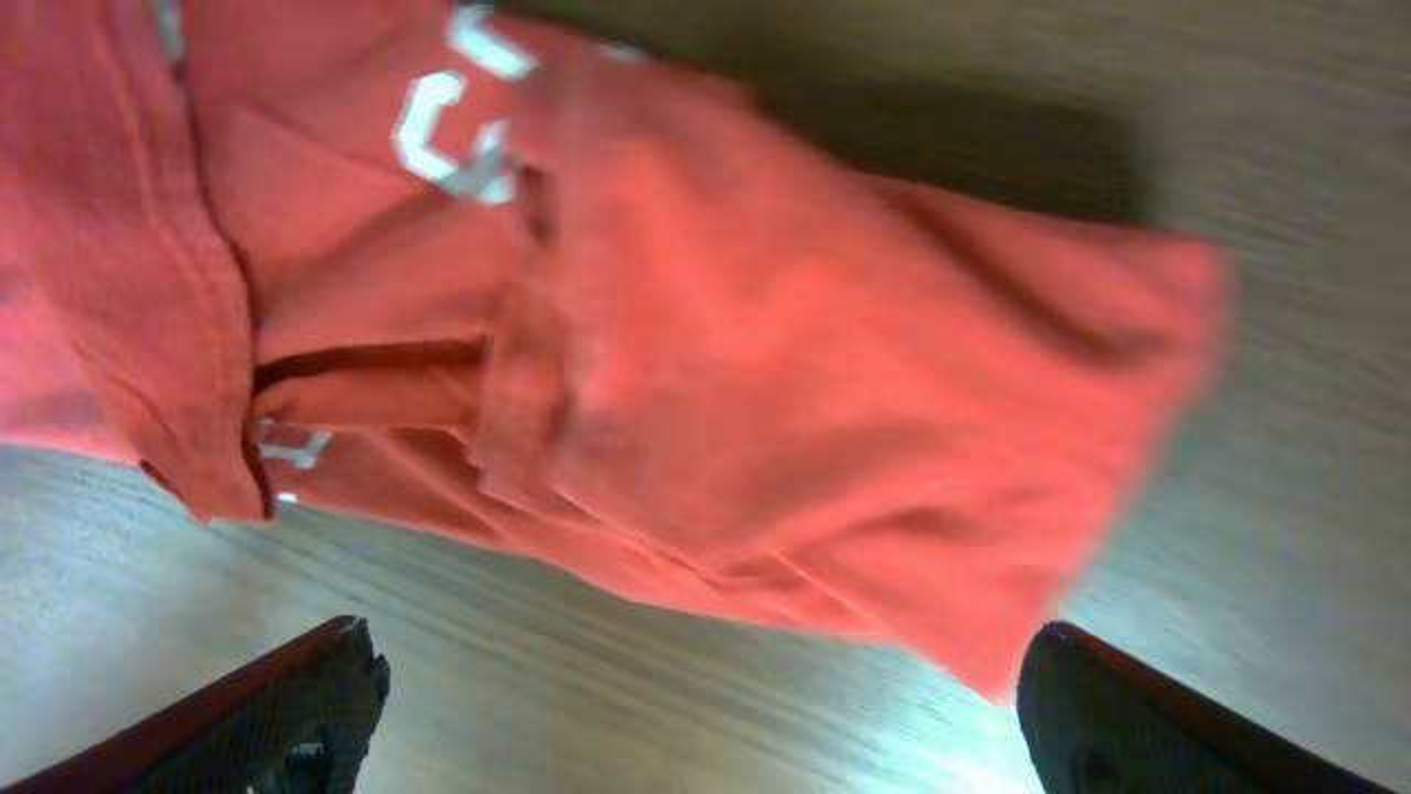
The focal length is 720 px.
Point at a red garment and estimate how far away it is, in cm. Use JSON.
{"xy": [733, 373], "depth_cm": 17.3}
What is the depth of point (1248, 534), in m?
0.200
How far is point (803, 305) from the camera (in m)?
0.160
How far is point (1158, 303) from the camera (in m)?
0.146
